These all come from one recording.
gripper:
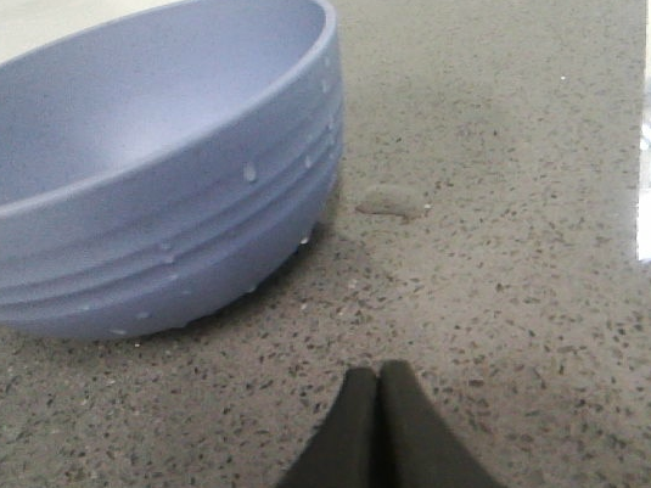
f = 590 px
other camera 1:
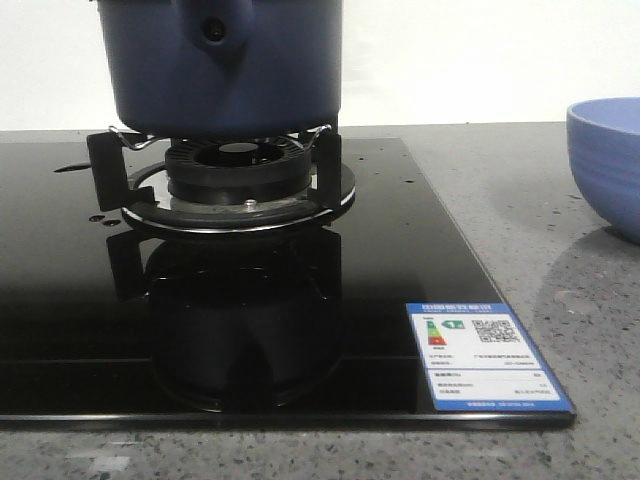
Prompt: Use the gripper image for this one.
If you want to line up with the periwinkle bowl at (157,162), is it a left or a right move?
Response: left

